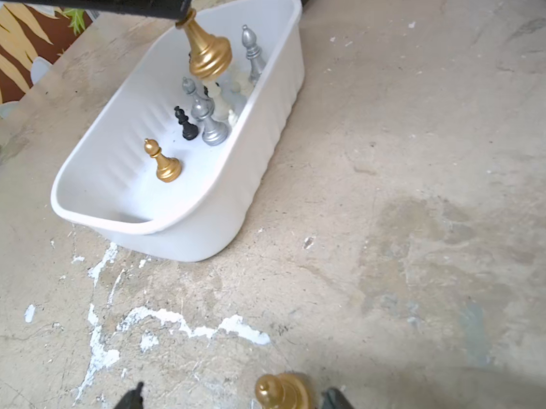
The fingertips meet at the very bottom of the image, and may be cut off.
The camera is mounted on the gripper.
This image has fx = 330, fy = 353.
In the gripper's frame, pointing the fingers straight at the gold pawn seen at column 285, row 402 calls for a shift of 2.6 cm right and 5.6 cm down.
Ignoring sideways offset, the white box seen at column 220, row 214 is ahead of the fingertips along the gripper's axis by 13.3 cm.
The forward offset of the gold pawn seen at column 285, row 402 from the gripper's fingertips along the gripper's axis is 4.3 cm.
